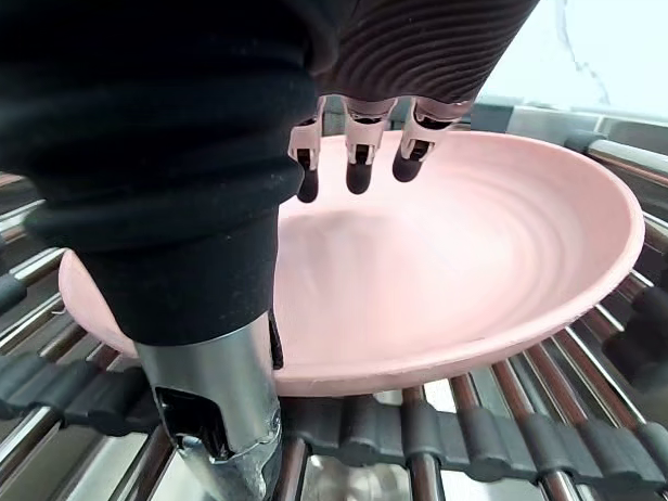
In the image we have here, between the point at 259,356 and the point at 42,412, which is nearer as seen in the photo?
the point at 259,356

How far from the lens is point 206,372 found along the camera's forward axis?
0.192 feet

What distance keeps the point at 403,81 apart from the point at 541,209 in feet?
0.340

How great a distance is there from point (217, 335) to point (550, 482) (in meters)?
0.091

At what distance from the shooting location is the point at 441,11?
0.066 meters

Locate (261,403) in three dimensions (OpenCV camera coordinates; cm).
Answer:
(-1.5, 3.2, 6.7)

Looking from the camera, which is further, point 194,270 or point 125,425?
point 125,425

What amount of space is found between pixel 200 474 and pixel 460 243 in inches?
5.77

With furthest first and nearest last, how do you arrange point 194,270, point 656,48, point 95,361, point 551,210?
point 656,48
point 551,210
point 95,361
point 194,270

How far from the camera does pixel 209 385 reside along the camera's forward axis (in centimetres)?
5.9

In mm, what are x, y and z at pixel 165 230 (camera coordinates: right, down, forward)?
(-24, -3, 46)

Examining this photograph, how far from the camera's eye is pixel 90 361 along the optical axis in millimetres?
107

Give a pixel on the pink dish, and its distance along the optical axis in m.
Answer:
(462,274), 0.149 m

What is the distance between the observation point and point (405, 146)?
0.141m

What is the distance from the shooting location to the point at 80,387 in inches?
3.79

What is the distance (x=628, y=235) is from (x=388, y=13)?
9.6 cm

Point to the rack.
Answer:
(473, 436)

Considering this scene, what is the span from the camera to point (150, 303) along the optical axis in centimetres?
5.1

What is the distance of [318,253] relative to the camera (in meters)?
0.176
